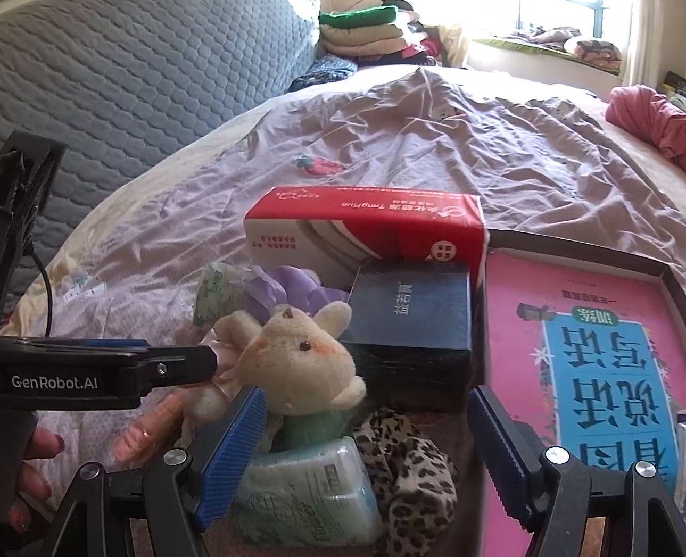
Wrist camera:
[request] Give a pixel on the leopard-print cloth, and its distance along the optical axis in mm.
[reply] (407, 476), 122mm
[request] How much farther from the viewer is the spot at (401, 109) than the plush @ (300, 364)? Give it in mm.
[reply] 447
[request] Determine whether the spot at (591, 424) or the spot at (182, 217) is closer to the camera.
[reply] spot at (591, 424)
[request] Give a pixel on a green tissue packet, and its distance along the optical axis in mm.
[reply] (312, 492), 118mm
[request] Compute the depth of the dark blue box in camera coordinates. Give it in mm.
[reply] 175
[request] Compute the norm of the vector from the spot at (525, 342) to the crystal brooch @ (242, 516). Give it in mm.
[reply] Can't see any crystal brooch.
